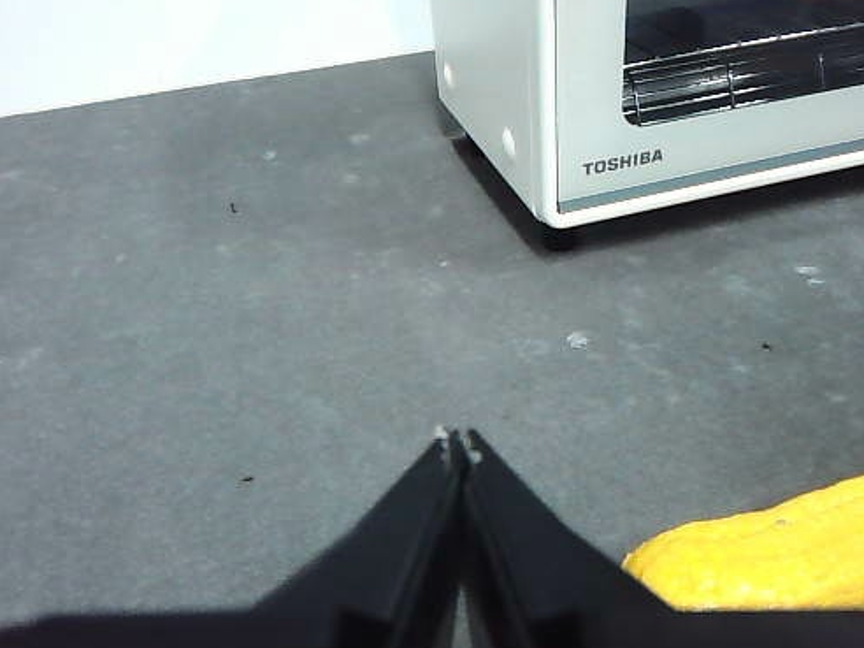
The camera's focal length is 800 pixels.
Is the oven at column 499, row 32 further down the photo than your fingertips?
No.

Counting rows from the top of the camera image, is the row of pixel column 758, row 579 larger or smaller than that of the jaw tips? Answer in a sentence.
The row number is larger for pixel column 758, row 579.

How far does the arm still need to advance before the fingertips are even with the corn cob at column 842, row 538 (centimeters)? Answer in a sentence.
Along the tool axis, the corn cob at column 842, row 538 sits beyond the tool tip by 6 centimeters.

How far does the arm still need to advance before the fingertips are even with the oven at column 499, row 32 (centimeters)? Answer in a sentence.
Along the tool axis, the oven at column 499, row 32 sits beyond the tool tip by 30 centimeters.

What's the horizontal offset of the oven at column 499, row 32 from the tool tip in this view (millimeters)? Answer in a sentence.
The side offset from the fingertips to the oven at column 499, row 32 works out to 19 millimeters right.

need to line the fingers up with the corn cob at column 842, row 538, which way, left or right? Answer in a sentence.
Relative to my fingers, the corn cob at column 842, row 538 is on my right.

